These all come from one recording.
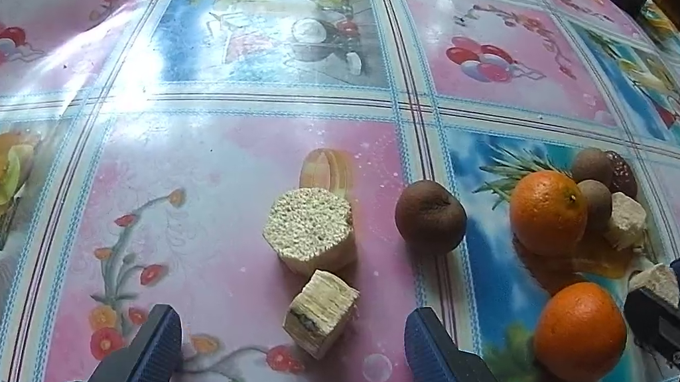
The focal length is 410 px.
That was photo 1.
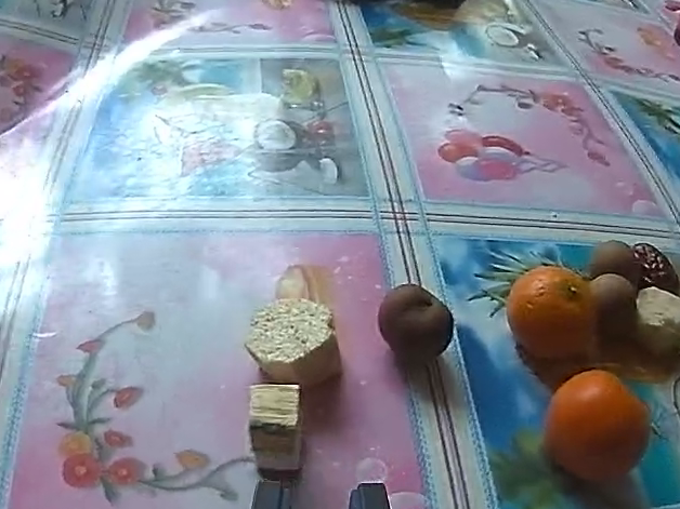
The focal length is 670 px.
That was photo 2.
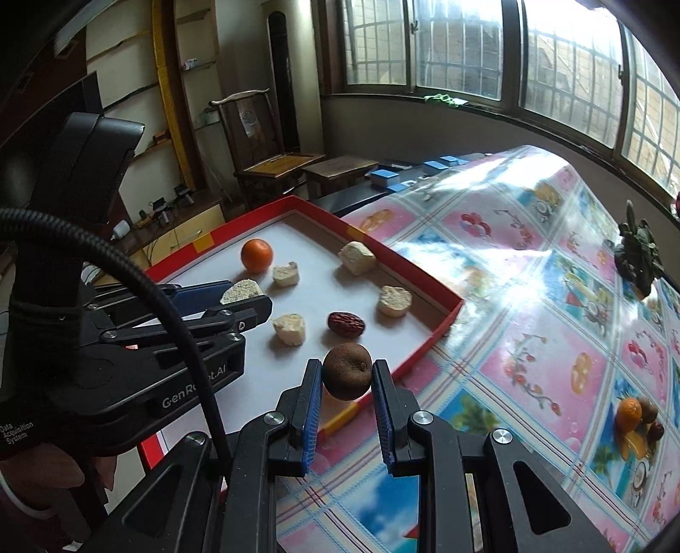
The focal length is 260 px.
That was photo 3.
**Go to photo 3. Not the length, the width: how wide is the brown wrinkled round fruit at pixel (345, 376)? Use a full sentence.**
Width-wise, the brown wrinkled round fruit at pixel (345, 376) comes in at 2.2 cm.

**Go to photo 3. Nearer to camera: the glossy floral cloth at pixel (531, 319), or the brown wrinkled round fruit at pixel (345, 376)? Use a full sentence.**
Comparing the glossy floral cloth at pixel (531, 319) and the brown wrinkled round fruit at pixel (345, 376), the smaller distance from the camera belongs to the brown wrinkled round fruit.

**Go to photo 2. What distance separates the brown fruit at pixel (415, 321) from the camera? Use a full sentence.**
The camera is separated from the brown fruit at pixel (415, 321) by 21.2 cm.

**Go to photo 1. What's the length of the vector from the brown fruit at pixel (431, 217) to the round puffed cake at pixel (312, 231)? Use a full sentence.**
Taking depth into account, the brown fruit at pixel (431, 217) and the round puffed cake at pixel (312, 231) are 3.9 cm apart.

